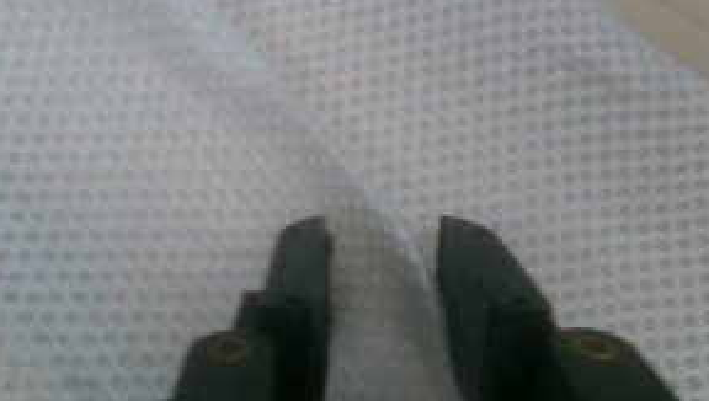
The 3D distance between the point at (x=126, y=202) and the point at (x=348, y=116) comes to 4.9 cm.
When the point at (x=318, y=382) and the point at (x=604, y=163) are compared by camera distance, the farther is the point at (x=604, y=163).
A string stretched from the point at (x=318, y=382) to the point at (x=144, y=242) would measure 4.9 cm.
